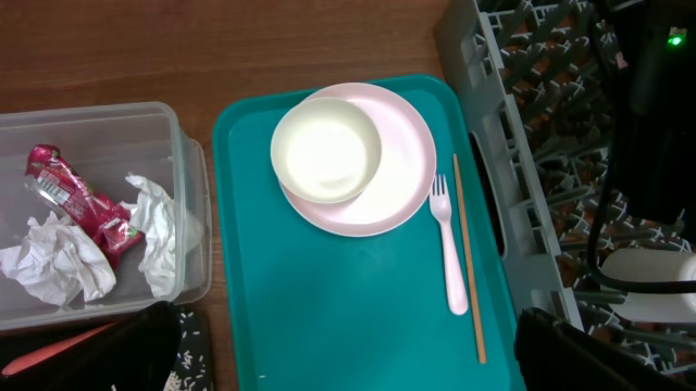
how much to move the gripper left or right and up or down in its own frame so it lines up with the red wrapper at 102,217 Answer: Left: 254 mm and down: 107 mm
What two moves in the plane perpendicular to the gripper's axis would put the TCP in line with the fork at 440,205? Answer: Right: 108 mm and down: 120 mm
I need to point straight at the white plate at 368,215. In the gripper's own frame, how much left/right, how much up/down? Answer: Right: 22 mm and down: 128 mm
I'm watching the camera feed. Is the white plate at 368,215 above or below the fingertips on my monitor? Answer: Above
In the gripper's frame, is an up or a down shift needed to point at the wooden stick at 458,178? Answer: Down
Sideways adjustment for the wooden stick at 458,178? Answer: Right: 131 mm
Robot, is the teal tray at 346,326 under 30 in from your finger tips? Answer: Yes
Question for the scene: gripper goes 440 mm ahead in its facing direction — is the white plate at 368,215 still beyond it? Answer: No
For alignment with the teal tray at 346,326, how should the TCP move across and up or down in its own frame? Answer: Left: 3 mm and down: 227 mm
